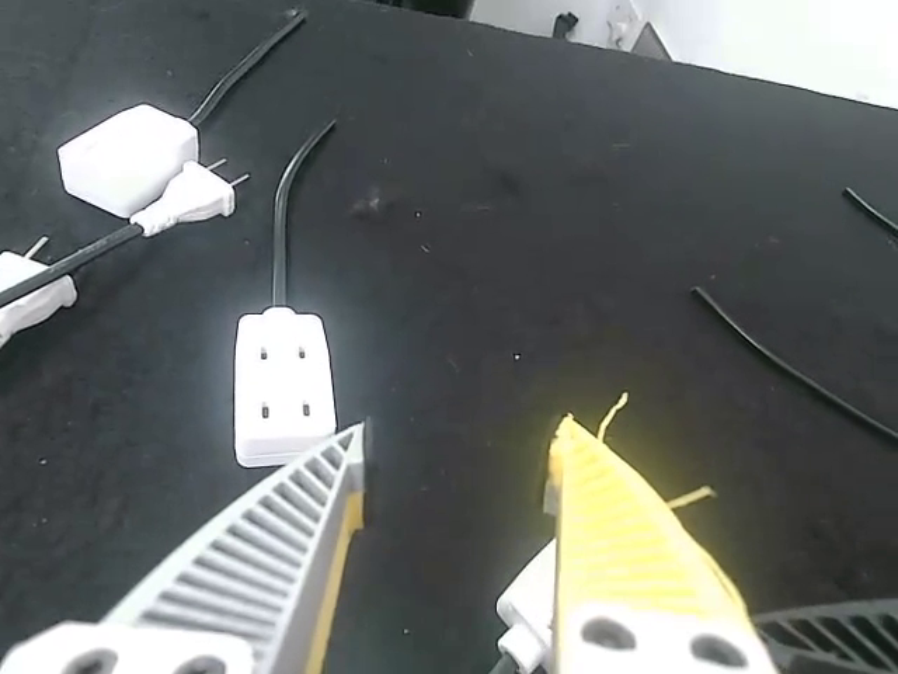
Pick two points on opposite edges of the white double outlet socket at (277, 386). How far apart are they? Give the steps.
Actual size ≈ 3.0 cm
Endpoints: (235, 388), (333, 384)
Size in pixels = √((333 − 235)² + (388 − 384)²) = 98 px
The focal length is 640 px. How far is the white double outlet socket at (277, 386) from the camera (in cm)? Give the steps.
Distance from the camera = focal length × actual size / size in pixels = 640 × 3.0 / 98 = 19.6 cm
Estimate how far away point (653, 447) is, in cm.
24.7
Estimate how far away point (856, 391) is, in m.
0.29
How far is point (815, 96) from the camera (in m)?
0.45
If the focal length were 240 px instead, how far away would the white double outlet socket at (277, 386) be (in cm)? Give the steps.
Distance from the camera = focal length × actual size / size in pixels = 240 × 3.0 / 98 = 7.3 cm
